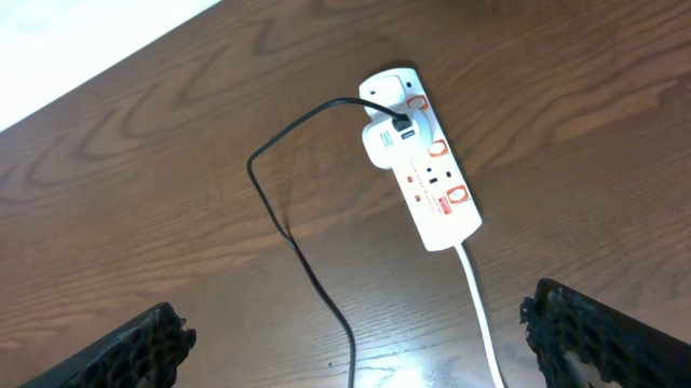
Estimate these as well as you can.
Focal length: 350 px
Prompt: how far is the hand from the small red switch at pixel (454, 196) at the finger tips
Response: approximately 30.1 cm

